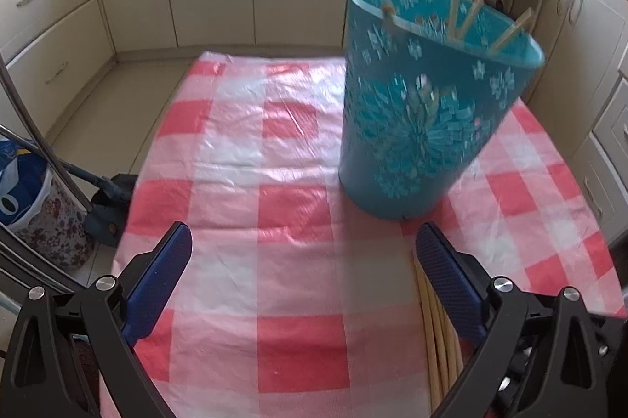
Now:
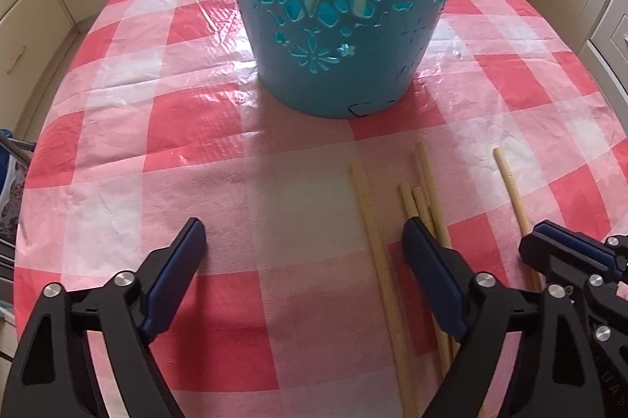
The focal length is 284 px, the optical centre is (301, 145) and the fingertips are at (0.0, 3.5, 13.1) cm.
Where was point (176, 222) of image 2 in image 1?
[286, 280]
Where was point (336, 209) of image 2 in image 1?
[391, 278]
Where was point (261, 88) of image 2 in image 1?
[342, 192]
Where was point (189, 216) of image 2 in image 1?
[297, 277]
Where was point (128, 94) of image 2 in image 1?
[234, 176]
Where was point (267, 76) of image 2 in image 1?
[351, 187]
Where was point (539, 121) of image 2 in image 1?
[524, 224]
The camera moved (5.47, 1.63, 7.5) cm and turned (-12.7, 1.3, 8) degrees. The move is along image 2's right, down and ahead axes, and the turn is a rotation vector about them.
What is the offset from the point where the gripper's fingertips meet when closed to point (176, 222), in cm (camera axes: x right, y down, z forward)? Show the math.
Same point in image 1: (286, 280)
Lens distortion: too large to triangulate
Estimated depth ≈ 12.1 cm
Right of the camera ≈ -5.9 cm
Down from the camera ≈ 3.7 cm
From the fingertips = (right, down, depth) − fingertips = (-5.9, 3.7, 12.1) − (0.0, 3.5, 13.1) = (-5.9, 0.2, -1.0) cm
Would the fingertips close on that exact spot? no
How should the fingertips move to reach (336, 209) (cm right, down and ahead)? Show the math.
Same point in image 1: (391, 278)
Lens distortion: too large to triangulate
Estimated depth ≈ 12.5 cm
Right of the camera = (x − centre x) × depth ÷ focal length = (336 − 301) × 12.5 ÷ 284 = 1.5 cm
Down from the camera = (y − centre y) × depth ÷ focal length = (209 − 145) × 12.5 ÷ 284 = 2.8 cm
From the fingertips = (right, down, depth) − fingertips = (1.5, 2.8, 12.5) − (0.0, 3.5, 13.1) = (1.5, -0.7, -0.6) cm
Would the fingertips close on that exact spot? yes
